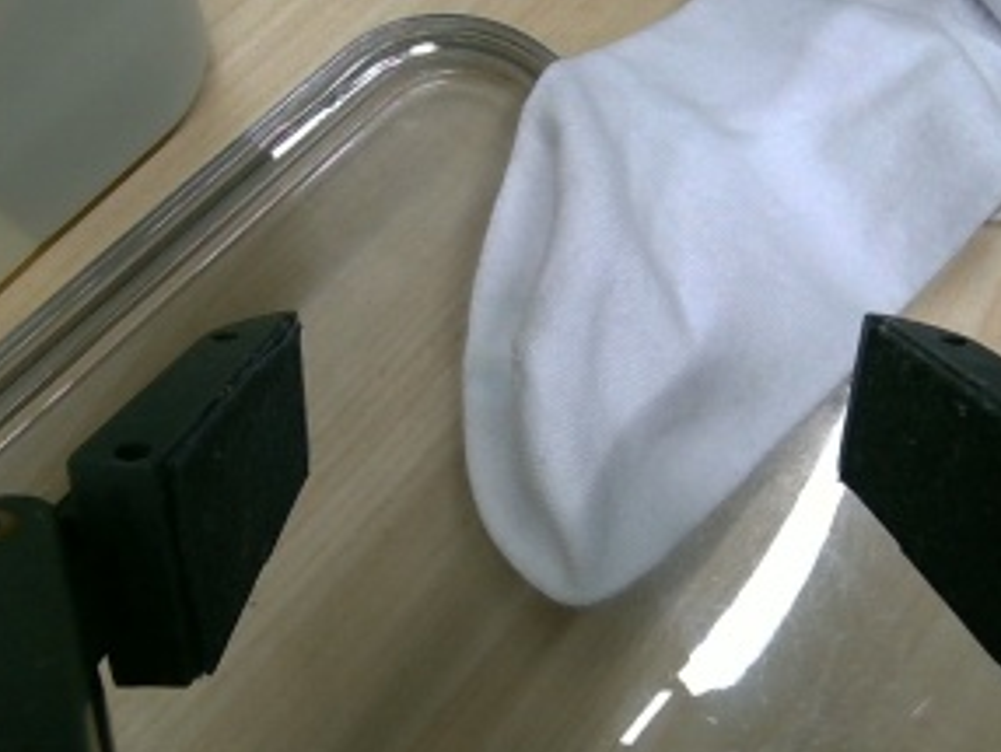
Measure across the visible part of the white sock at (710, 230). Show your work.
True size ≈ 7.9 cm
Edge pixels: (564, 64), (838, 377)
Size in pixels = √((838 - 564)² + (377 - 64)²) = 416 px
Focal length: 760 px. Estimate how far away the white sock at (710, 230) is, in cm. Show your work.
Distance from the camera = focal length · true size / size in pixels = 760 · 7.9 / 416 = 14.4 cm
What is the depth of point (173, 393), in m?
0.07
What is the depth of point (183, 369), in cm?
8.0
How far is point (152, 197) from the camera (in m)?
0.14
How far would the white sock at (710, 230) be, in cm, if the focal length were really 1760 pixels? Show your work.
Distance from the camera = focal length · true size / size in pixels = 1760 · 7.9 / 416 = 33.4 cm
